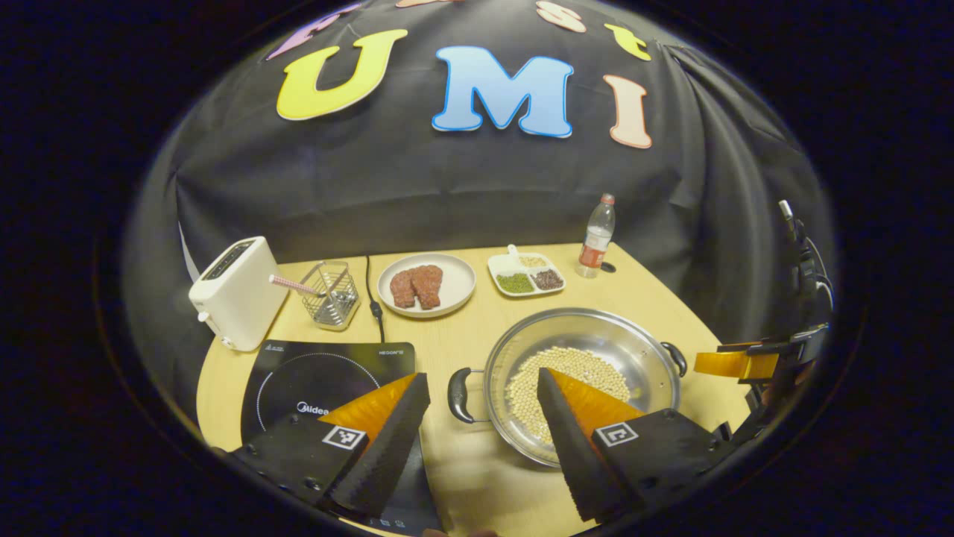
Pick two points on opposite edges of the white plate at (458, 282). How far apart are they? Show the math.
Actual size ≈ 22.8 cm
Opposite edges: (377, 285), (475, 285)
Apparent size = 475 − 377 = 98 px
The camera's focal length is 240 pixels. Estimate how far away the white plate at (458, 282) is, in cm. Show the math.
Distance from the camera = focal length × actual size ÷ apparent size = 240 × 22.8 ÷ 98 = 55.8 cm
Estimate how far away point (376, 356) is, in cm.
30.7
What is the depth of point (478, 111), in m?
0.455
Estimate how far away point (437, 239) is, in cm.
66.0
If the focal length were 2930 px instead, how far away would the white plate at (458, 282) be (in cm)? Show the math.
Distance from the camera = focal length × actual size ÷ apparent size = 2930 × 22.8 ÷ 98 = 681.7 cm
